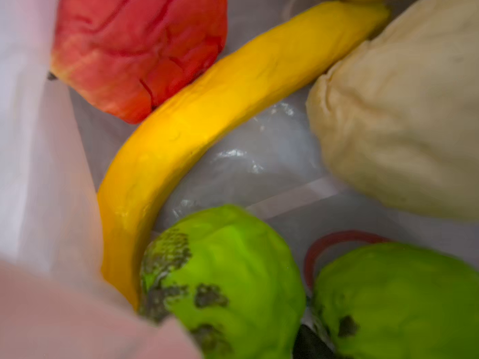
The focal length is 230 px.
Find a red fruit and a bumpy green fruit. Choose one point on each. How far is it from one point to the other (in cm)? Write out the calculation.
Red fruit: pixel (133, 48), depth ≈ 7.5 cm
Bumpy green fruit: pixel (222, 277), depth ≈ 7.1 cm
Gap in the image plane ≈ 7.5 cm
Depth gap = 7.5 − 7.1 = 0.4 cm
Total distance = √(gap in the image plane² + depth gap²) = √(7.5² + 0.4²) = 7.5 cm
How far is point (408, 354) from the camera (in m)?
0.067
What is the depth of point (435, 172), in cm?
6.7
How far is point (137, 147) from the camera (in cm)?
9.9
